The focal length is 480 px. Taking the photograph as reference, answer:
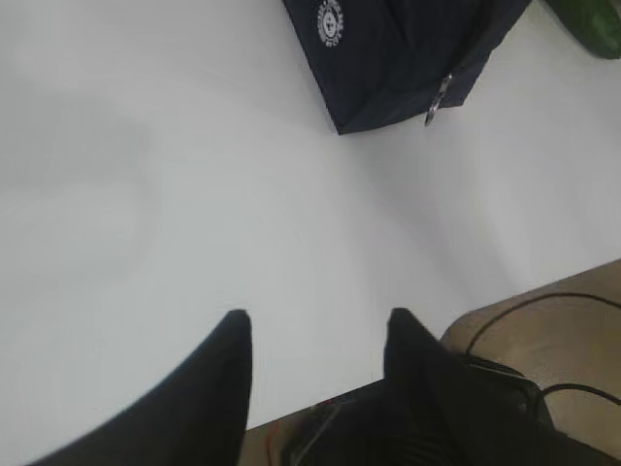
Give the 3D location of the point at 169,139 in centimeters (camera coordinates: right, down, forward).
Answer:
(-11.7, -6.5, 39.7)

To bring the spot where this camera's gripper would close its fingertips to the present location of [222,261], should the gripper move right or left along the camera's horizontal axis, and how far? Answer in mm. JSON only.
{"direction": "left", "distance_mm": 72}

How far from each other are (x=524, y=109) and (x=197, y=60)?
0.962 ft

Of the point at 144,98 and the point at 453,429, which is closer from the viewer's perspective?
the point at 453,429

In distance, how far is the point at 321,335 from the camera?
371 millimetres

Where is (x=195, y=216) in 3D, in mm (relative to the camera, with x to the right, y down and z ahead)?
(-92, -1, 383)

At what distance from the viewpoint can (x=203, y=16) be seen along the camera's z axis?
1.400ft

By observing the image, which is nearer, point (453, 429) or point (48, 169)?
point (453, 429)

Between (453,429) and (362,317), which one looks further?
(362,317)

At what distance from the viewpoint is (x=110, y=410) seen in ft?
1.128

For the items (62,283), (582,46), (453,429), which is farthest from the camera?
(582,46)

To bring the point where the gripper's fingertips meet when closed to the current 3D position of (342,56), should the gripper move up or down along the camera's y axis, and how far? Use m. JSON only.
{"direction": "up", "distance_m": 0.155}

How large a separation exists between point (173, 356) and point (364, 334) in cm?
14.6

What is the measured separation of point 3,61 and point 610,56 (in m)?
0.538

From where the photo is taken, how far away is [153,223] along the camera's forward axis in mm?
379

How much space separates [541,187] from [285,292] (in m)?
0.239

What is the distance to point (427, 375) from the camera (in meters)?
0.086

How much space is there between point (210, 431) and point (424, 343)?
0.045 meters

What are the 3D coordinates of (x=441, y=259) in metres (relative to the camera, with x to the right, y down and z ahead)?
(0.108, 0.035, 0.395)

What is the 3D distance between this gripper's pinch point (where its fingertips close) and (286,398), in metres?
0.260

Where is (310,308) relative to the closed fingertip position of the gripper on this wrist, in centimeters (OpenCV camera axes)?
(-0.2, 4.0, 25.4)

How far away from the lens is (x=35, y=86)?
0.397 meters

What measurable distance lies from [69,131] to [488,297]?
366 millimetres

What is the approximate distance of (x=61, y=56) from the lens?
0.406 metres

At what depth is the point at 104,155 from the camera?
38.8 cm

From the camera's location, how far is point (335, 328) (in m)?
0.373

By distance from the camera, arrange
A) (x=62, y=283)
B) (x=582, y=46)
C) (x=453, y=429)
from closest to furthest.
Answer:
(x=453, y=429)
(x=62, y=283)
(x=582, y=46)
